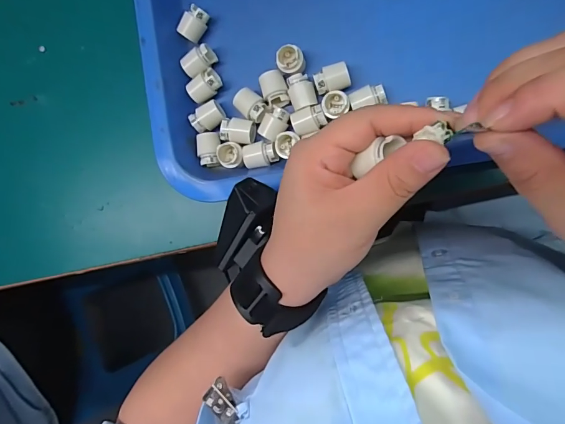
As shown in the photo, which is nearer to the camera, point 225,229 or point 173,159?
point 225,229

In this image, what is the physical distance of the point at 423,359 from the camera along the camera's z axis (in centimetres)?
18.9

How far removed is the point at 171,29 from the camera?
0.323 meters

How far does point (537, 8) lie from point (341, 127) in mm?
217

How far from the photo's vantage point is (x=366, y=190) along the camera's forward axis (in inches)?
7.07

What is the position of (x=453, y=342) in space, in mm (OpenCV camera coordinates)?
(84, 64, 188)

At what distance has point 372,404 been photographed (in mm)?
178

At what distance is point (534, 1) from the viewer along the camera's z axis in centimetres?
27.5

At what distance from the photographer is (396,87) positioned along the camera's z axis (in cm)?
29.3

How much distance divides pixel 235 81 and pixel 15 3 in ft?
1.023

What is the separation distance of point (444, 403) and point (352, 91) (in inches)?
8.54

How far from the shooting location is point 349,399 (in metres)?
0.182

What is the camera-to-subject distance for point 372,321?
0.693ft

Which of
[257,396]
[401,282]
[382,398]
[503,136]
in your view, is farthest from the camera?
[401,282]

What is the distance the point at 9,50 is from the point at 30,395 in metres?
0.479

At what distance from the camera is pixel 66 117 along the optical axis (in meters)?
0.559

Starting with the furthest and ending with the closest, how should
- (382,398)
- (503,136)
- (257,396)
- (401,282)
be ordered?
(401,282) → (257,396) → (382,398) → (503,136)

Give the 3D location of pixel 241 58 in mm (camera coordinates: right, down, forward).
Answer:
(-36, -135, 330)

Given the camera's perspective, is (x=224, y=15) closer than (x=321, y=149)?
No

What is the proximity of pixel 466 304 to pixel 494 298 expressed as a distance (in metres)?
0.016

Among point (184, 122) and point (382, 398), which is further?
point (184, 122)

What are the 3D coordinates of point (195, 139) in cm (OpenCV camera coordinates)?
(-7.4, -6.3, 32.6)

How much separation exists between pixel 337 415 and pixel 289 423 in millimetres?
23
